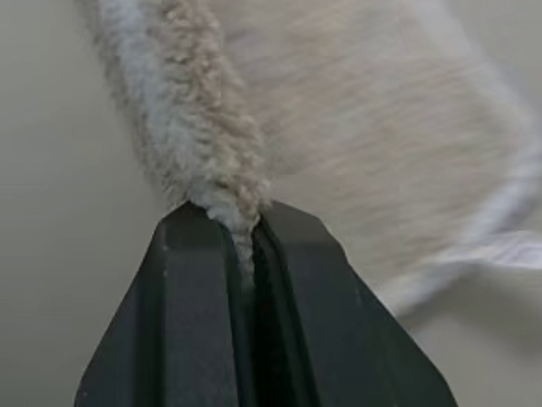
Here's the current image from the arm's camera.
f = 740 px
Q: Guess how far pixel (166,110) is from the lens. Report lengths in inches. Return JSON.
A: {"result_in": 3.4}
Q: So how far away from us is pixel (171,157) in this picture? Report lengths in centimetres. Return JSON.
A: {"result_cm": 8.7}
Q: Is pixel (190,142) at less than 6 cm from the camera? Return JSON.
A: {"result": false}
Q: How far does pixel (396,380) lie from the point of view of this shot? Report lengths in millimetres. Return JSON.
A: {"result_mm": 69}
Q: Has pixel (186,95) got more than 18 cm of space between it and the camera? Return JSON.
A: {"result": false}
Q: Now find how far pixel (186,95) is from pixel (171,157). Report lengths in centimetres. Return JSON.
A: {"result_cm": 0.8}
